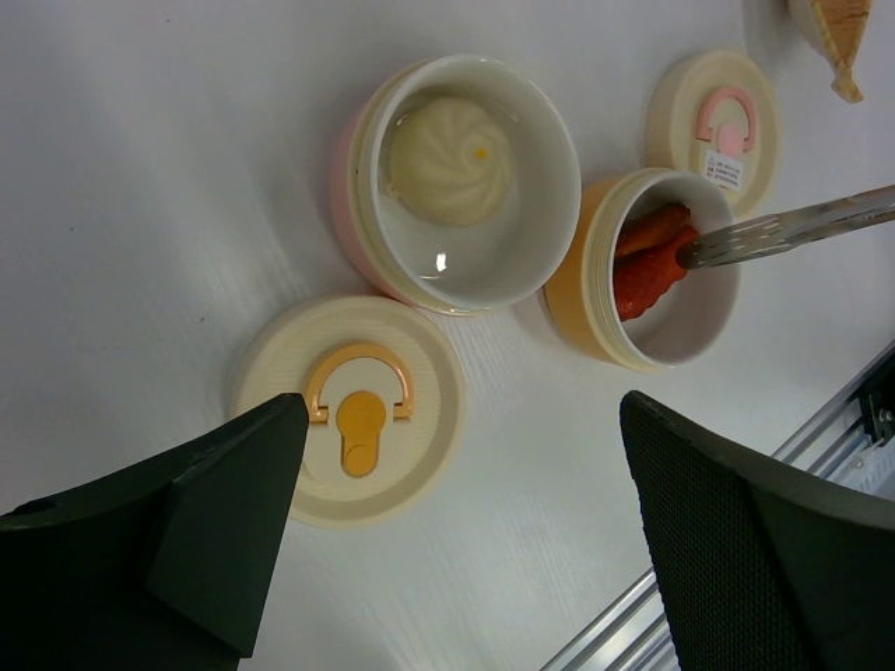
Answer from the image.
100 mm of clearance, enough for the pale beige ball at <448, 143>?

Yes.

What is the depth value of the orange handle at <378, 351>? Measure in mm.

~264 mm.

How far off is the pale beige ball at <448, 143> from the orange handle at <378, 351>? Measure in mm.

~101 mm.

